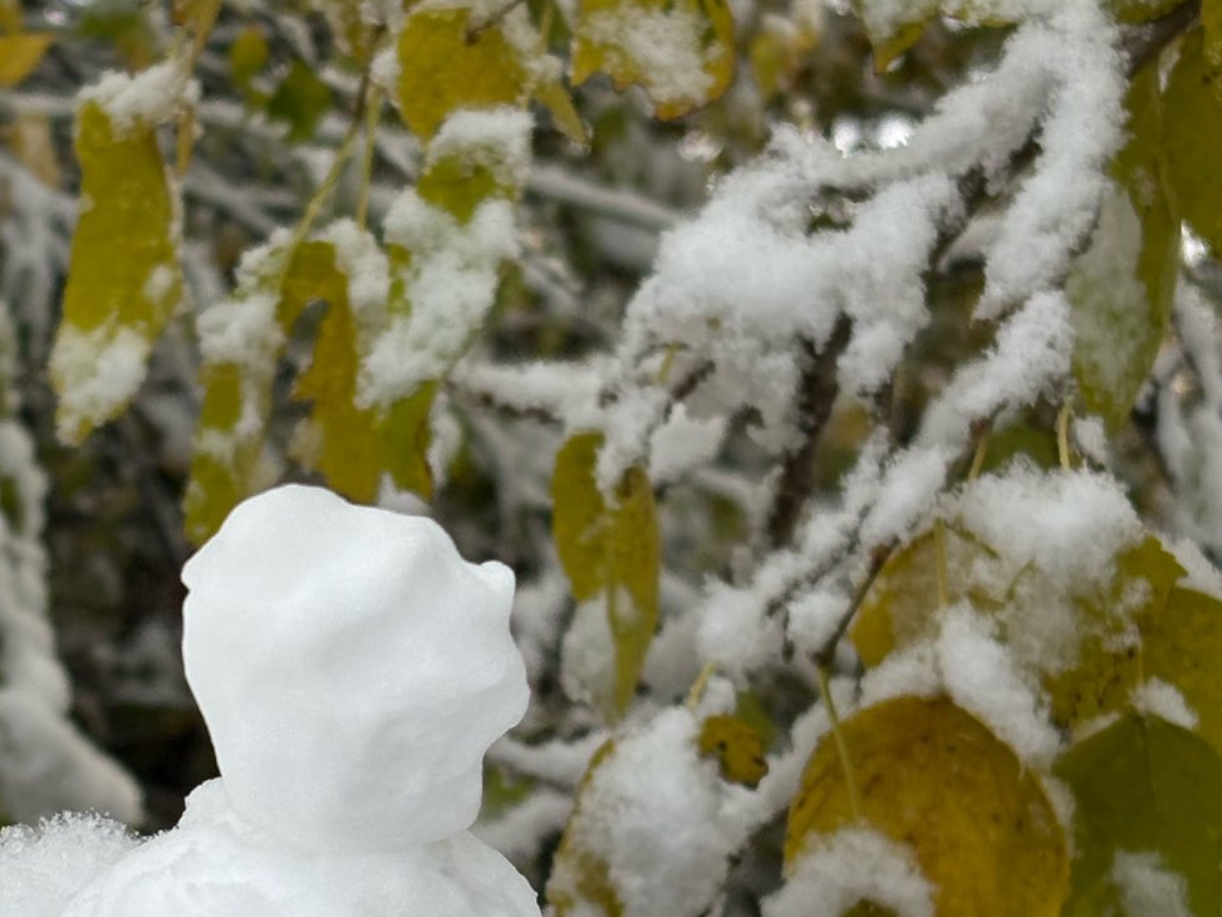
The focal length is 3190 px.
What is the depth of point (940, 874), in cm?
75.1
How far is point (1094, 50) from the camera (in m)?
0.768
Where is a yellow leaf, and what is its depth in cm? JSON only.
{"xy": [114, 269], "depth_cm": 83.8}
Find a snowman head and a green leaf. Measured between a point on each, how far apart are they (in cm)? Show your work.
Snowman head: pixel (348, 670), depth ≈ 62.5 cm
Green leaf: pixel (1128, 266), depth ≈ 76.3 cm
Offset in the image plane ≈ 20.9 cm
Depth offset = 76.3 - 62.5 = 13.8 cm
Total distance = √(offset in the image plane² + depth offset²) = √(20.9² + 13.8²) = 25.0 cm
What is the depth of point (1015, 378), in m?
0.771
